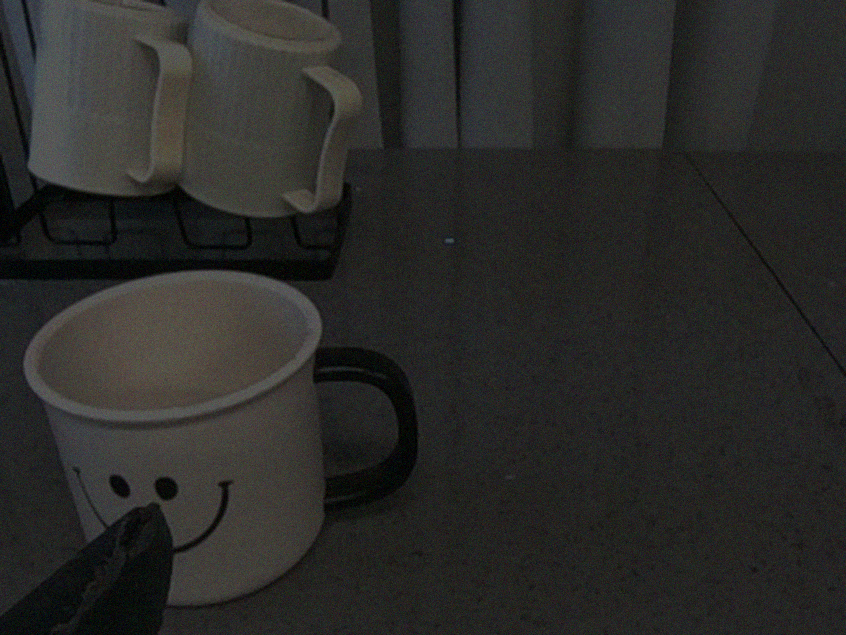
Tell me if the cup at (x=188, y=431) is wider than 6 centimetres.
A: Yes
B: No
A: Yes

